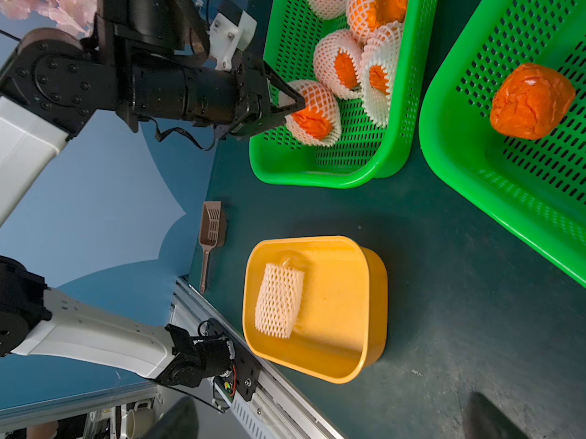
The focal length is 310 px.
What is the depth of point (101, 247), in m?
0.708
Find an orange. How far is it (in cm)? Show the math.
Location: (534, 97)
Opposite edges: (501, 86), (560, 120)
Size in pixels = √((560 − 501)² + (120 − 86)²) = 68 px
Real size ≈ 5.7 cm
Depth = focal length × real size ÷ size in pixels = 310 × 5.7 ÷ 68 = 26.0 cm
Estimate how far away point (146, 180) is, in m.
0.731
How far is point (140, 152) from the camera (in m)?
0.709
